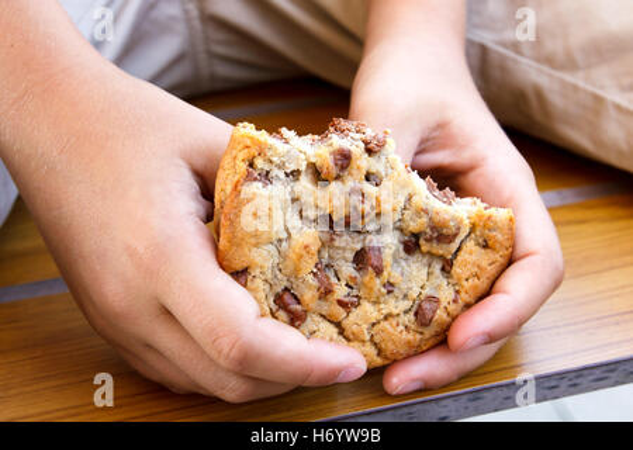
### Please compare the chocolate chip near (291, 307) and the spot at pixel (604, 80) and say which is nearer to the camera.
The chocolate chip near (291, 307).

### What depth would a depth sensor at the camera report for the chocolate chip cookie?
353 mm.

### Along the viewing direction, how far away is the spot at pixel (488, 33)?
509 mm.

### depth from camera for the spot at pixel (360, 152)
346 mm.

